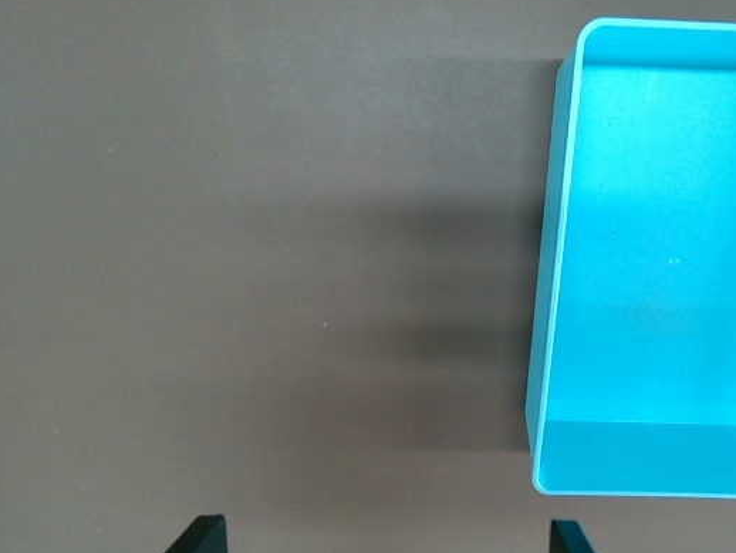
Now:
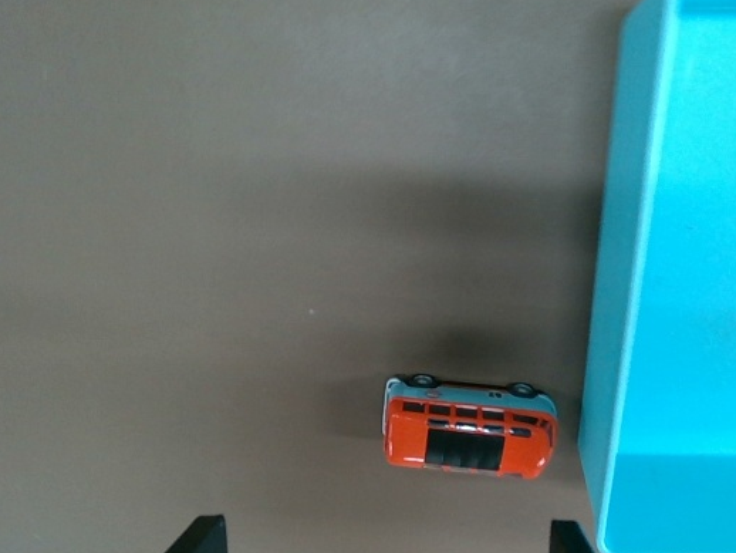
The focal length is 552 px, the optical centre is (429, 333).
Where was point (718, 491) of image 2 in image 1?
[641, 449]
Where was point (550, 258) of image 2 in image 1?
[501, 259]
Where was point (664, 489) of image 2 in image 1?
[597, 448]
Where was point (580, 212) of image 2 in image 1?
[524, 222]
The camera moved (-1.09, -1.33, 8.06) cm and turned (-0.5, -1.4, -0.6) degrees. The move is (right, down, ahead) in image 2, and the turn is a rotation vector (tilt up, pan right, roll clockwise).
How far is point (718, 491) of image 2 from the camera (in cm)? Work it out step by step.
In image 1: (641, 449)
Lens distortion: small
With the camera's turn undone = (641, 449) rotated by (0.5, 1.4, 0.6) degrees = (655, 447)
Shift in x = 655 - 718 = -63 px
Pixels from centre = 655 - 429 = 226 px
Depth = (focal length * move right - pixels from centre * move ahead) / shift = (552 * (-1.09) - 226 * 8.06) / (-63) = (-601.68 - 1821.56) / (-63) = -2423.24 / (-63) = 38.5 cm
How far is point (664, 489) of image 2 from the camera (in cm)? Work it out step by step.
In image 1: (597, 448)
Lens distortion: small
With the camera's turn undone = (597, 448) rotated by (0.5, 1.4, 0.6) degrees = (610, 446)
Shift in x = 610 - 664 = -54 px
Pixels from centre = 610 - 429 = 181 px
Depth = (focal length * move right - pixels from centre * move ahead) / shift = (552 * (-1.09) - 181 * 8.06) / (-54) = (-601.68 - 1458.86) / (-54) = -2060.54 / (-54) = 38.2 cm
